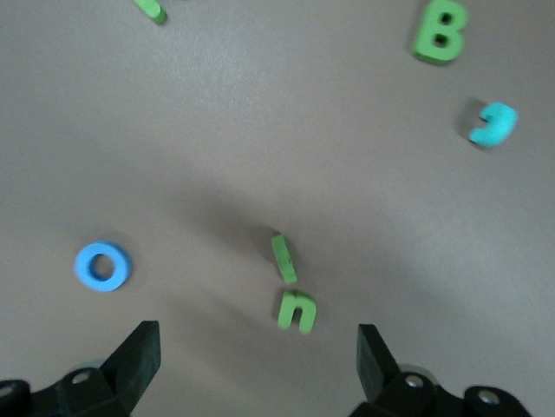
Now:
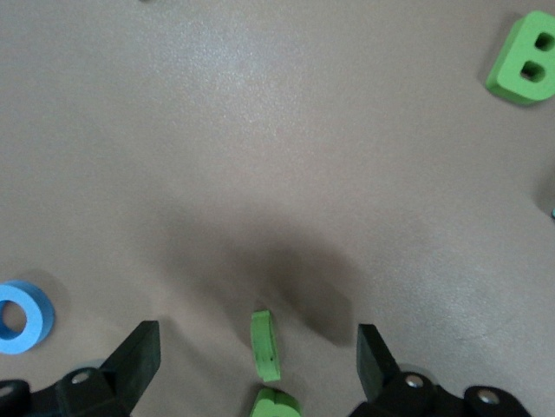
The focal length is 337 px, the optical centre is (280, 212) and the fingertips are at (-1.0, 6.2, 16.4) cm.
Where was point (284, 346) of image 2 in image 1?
[296, 258]
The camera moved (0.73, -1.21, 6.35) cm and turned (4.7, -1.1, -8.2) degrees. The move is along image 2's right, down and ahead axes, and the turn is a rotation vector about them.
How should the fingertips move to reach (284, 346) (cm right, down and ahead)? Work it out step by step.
In image 1: (296, 258)
Lens distortion: small
Corrected for the turn = (296, 258) rotated by (-4.7, 1.1, 8.2) degrees = (294, 289)
Shift in y = 289 - 346 = -57 px
Pixels from centre = 289 - 212 = 77 px
Depth = (focal length * move down - pixels from centre * move ahead) / shift = (337 * (-1.21) - 77 * 6.35) / (-57) = (-407.77 - 488.95) / (-57) = -896.72 / (-57) = 15.7 cm
Right of the camera = (x - centre x) * depth / focal length = (284 - 280) * 15.7 / 337 = 0.2 cm
Down from the camera = (y - centre y) * depth / focal length = (346 - 212) * 15.7 / 337 = 6.2 cm
From the fingertips = (right, down, depth) - fingertips = (0.2, 6.2, 15.7) - (-1.0, 6.2, 16.4) = (1.2, 0.0, -0.7) cm
Would the fingertips close on that exact spot? yes
